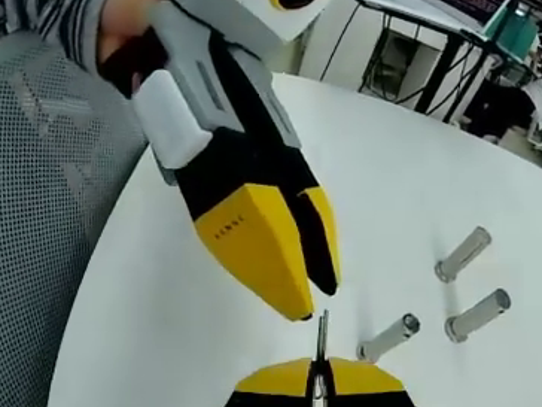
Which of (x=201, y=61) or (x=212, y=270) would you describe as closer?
(x=201, y=61)

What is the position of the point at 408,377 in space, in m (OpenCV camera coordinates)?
(0.103, 0.133, 0.198)

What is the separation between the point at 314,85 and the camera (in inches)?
18.72

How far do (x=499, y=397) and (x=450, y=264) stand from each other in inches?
5.56

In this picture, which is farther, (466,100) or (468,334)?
(466,100)

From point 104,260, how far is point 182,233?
0.07m

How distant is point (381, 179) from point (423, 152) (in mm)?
122

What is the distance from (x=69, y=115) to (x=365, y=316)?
11.53 inches

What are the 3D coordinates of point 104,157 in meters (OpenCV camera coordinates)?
(-0.156, -0.044, 0.264)

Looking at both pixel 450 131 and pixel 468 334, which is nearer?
pixel 468 334

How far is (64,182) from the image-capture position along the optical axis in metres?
0.22

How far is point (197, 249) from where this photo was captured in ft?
0.80

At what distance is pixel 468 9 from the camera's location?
0.44 m

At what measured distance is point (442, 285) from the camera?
262 mm

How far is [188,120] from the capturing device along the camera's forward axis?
0.313ft

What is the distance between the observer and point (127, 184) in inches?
10.79

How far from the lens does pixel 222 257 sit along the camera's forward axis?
0.10m
